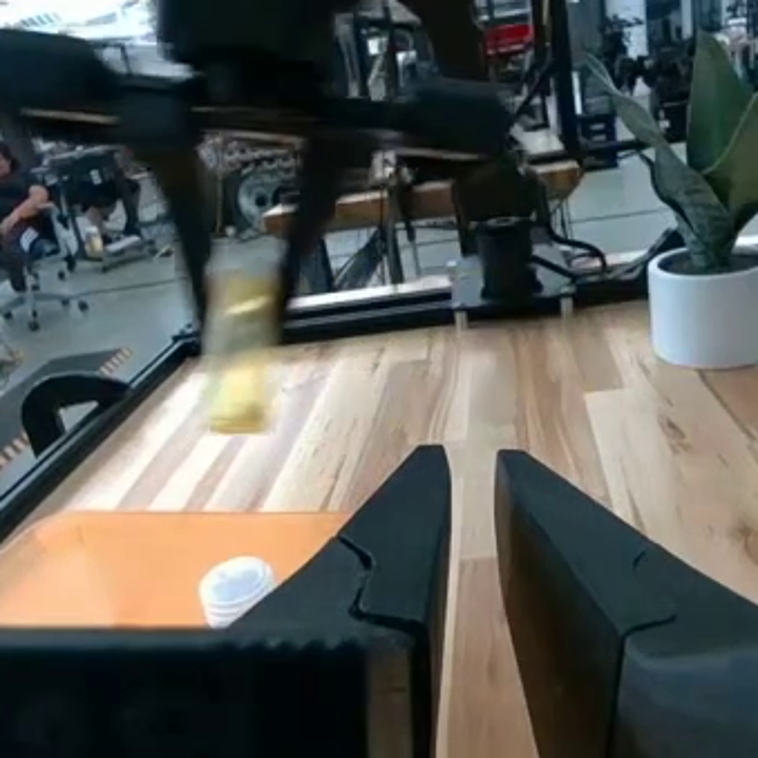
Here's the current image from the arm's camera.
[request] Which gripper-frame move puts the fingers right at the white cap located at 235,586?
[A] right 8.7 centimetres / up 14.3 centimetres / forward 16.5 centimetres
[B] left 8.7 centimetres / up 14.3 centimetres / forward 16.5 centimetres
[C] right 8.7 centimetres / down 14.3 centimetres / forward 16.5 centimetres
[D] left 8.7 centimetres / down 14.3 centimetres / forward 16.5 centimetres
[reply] [D]
